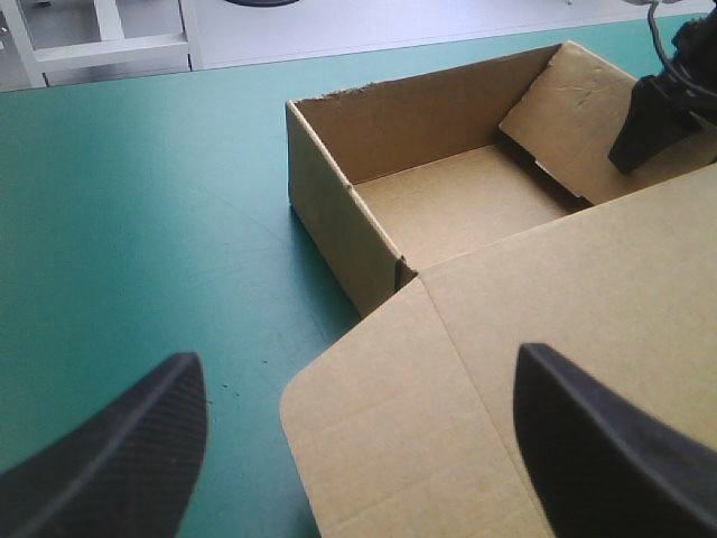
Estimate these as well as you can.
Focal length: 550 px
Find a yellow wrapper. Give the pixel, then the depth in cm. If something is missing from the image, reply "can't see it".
can't see it
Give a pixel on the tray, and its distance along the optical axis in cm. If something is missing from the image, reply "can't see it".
449,202, 50.2 cm
